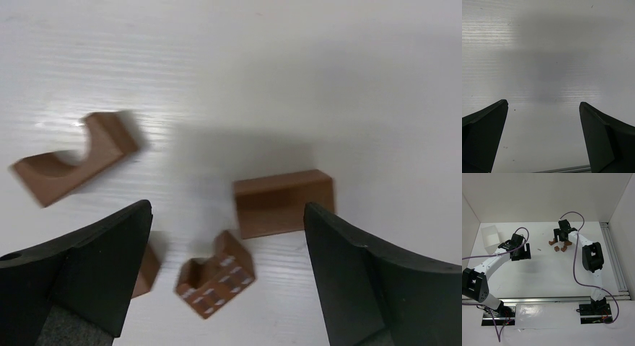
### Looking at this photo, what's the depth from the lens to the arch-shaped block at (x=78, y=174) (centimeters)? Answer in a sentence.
The estimated depth of the arch-shaped block at (x=78, y=174) from the camera is 15.9 cm.

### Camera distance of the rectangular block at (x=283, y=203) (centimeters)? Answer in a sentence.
Relative to the camera, the rectangular block at (x=283, y=203) sits at a depth of 17.0 cm.

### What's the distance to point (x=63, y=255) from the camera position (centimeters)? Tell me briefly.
From the lens, point (x=63, y=255) is about 7.8 cm away.

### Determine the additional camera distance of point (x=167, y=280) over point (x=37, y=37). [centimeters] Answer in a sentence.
Subtracting the depth of point (x=37, y=37) from that of point (x=167, y=280) gives 3.6 cm.

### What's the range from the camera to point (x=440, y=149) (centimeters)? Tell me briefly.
The camera is separated from point (x=440, y=149) by 19.0 cm.

